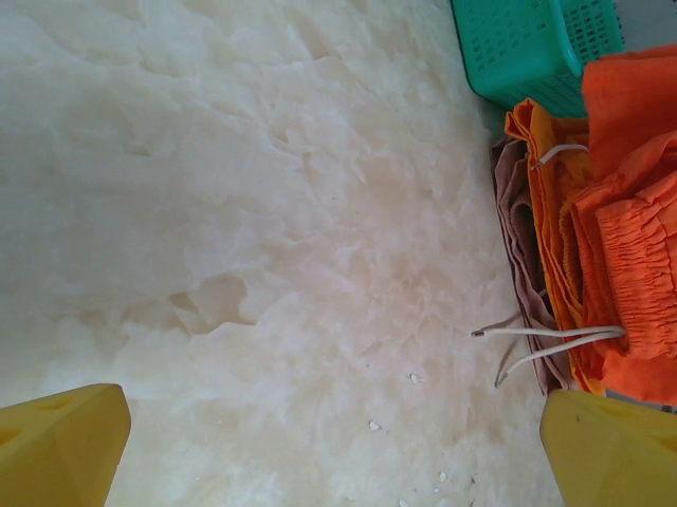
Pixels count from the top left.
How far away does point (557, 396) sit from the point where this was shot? 8.9 centimetres
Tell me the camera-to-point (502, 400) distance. 36.9 centimetres
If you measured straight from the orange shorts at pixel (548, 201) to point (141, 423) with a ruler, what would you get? 39.2 centimetres
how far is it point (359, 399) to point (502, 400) 18.6 centimetres
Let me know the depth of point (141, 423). 16.5 centimetres
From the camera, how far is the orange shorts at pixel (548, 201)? 40.3 centimetres
